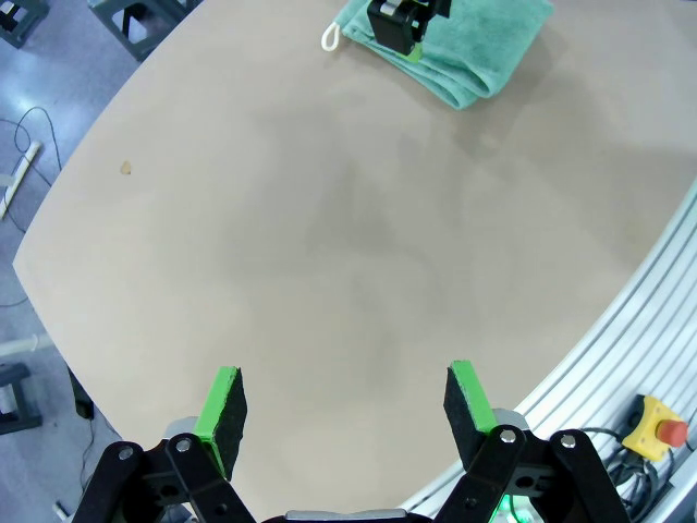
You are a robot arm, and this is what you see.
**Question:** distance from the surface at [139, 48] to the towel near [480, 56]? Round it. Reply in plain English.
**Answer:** ~150 cm

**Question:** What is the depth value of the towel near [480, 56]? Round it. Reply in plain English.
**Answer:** 35 cm, roughly.

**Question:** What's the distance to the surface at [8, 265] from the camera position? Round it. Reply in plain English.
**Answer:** Close to 146 cm.

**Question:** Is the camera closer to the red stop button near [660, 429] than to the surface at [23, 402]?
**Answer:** Yes

